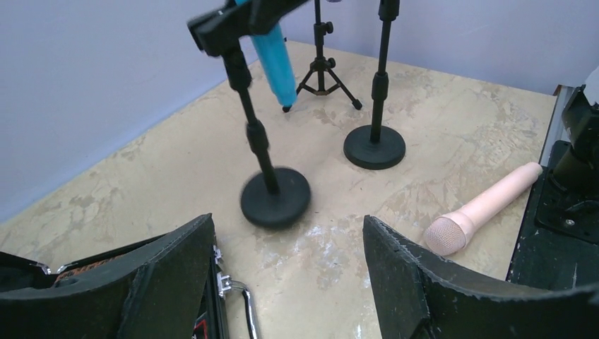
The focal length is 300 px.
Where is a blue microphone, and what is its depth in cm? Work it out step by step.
Position in the image: (269, 42)
Endpoints: (265, 72), (290, 62)
Size in the image = √((290 − 265)² + (72 − 62)²) = 27 px
Physical size ≈ 2.8 cm
Depth = focal length × physical size ÷ size in the image = 300 × 2.8 ÷ 27 = 31.1 cm
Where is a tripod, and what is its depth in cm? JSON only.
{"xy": [323, 65], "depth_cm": 62.2}
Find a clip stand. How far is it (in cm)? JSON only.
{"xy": [375, 144], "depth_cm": 54.2}
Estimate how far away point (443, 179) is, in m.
0.493
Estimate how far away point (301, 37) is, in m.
0.935
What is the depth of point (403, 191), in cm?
48.3
